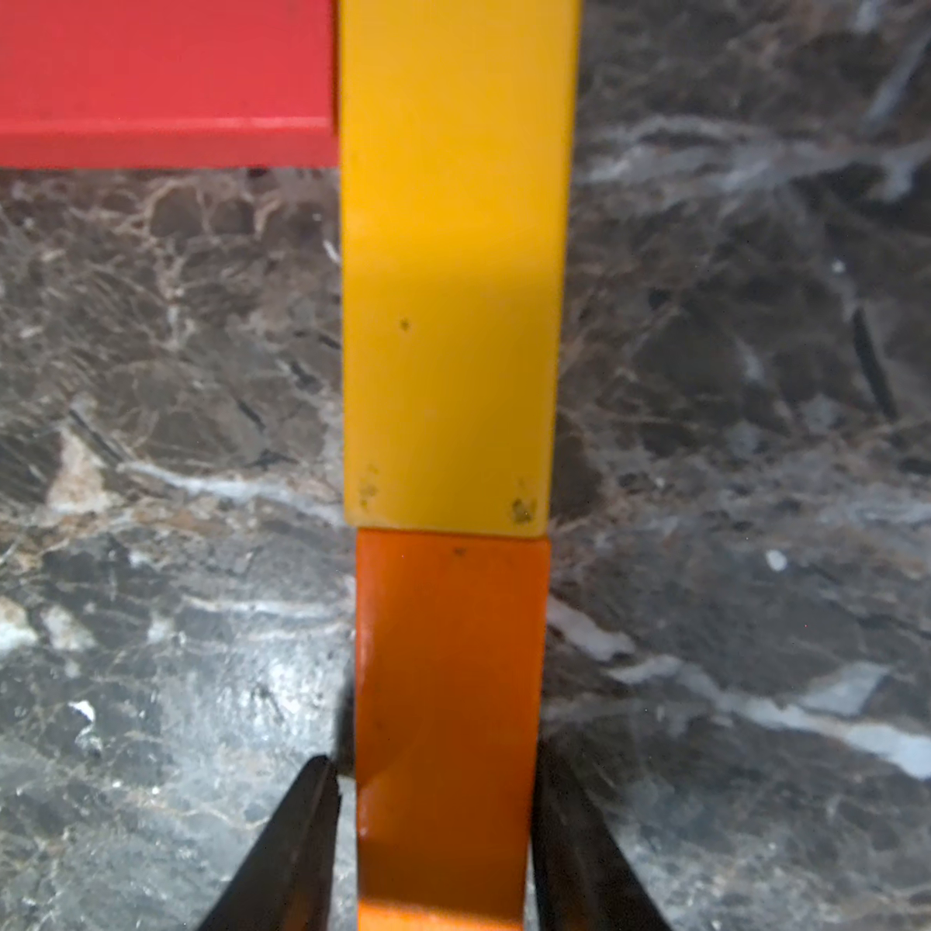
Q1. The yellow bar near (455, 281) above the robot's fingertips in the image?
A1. Yes.

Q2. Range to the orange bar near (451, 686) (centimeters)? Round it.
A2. Depth: 8cm.

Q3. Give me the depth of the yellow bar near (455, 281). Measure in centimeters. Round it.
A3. That's 7cm.

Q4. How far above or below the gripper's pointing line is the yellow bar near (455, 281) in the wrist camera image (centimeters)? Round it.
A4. Jog 8cm up.

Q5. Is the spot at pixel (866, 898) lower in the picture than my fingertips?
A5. Yes.

